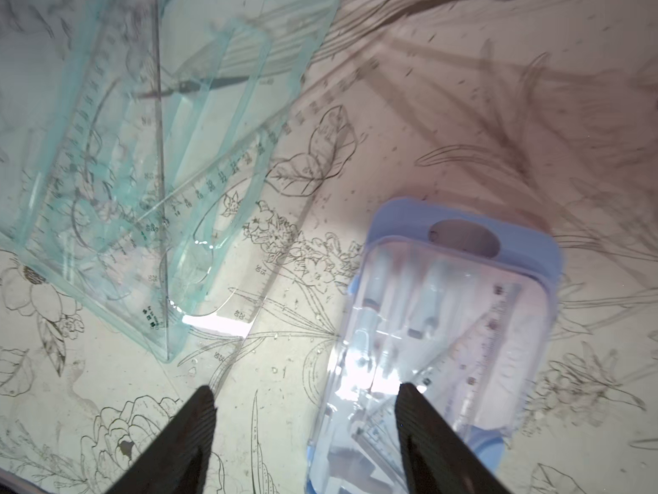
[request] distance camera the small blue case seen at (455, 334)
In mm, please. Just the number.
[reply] 173
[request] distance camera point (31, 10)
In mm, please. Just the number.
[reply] 188
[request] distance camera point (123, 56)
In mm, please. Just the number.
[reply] 185
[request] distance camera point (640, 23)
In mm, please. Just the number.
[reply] 159
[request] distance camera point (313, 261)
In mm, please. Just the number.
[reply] 191
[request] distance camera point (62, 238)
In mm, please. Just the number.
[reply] 208
